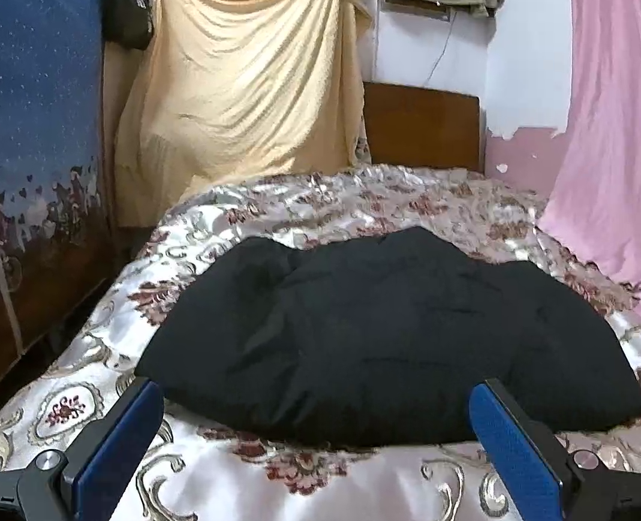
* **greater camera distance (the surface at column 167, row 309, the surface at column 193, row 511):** surface at column 167, row 309
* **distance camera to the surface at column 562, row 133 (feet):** 4.2
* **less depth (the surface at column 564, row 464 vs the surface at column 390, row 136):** surface at column 564, row 464
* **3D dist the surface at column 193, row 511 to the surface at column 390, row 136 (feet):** 6.7
